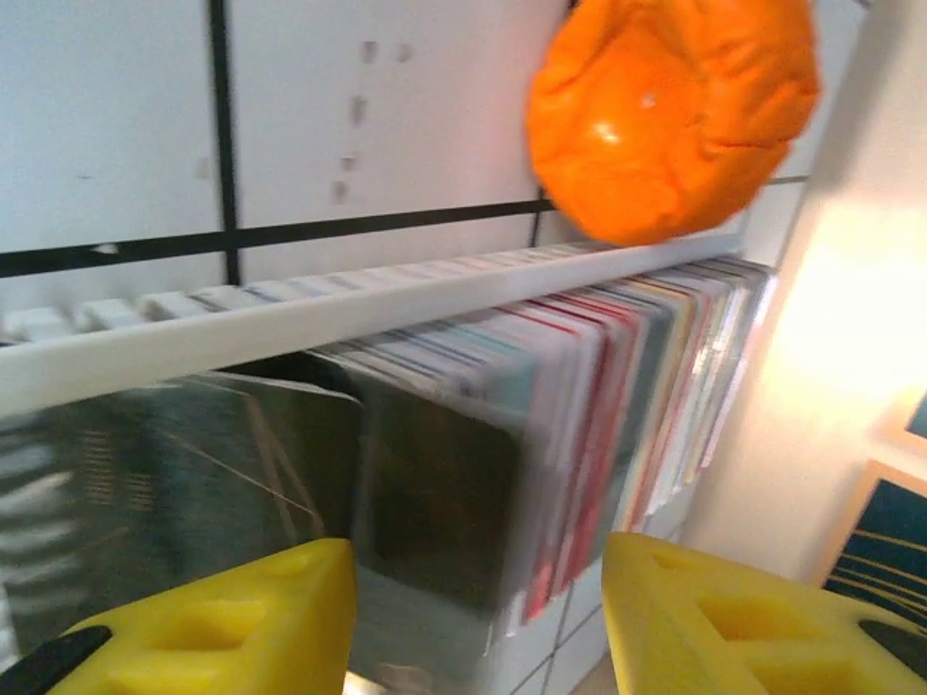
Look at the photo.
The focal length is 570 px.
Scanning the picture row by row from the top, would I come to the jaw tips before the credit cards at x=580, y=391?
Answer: No.
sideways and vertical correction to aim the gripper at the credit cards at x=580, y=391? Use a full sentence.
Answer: To center the credit cards at x=580, y=391 on the tool axis, the gripper moves 2.2 centimetres to the right and 1.2 centimetres up.
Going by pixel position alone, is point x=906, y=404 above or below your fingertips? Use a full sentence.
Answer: In the photo, point x=906, y=404 is above the fingertips.
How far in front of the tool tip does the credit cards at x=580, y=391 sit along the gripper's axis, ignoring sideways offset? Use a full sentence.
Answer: In the pointing direction, the distance still to close between the jaws and the credit cards at x=580, y=391 is 3.5 centimetres.
